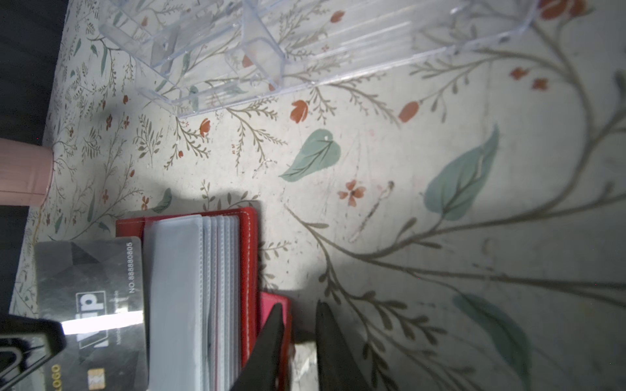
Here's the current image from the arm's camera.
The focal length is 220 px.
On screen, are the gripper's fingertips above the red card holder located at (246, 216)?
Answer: No.
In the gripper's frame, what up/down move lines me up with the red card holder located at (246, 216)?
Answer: 1.0in up.
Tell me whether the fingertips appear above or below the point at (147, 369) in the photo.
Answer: Above.
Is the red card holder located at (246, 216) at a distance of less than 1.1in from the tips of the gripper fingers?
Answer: No.
